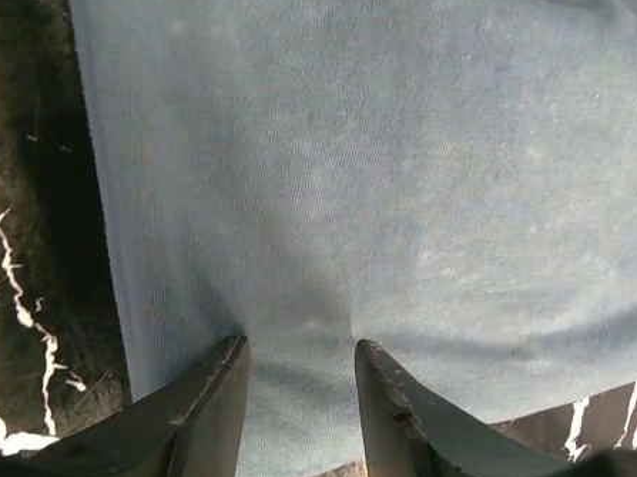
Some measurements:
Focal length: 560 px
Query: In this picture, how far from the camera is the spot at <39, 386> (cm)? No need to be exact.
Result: 13
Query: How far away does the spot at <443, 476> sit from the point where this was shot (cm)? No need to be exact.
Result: 6
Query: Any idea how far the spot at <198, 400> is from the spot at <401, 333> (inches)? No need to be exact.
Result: 3
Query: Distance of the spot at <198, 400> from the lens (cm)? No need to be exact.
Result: 10
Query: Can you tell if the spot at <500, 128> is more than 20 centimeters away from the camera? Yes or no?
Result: no
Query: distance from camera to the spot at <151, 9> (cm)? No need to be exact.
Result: 12
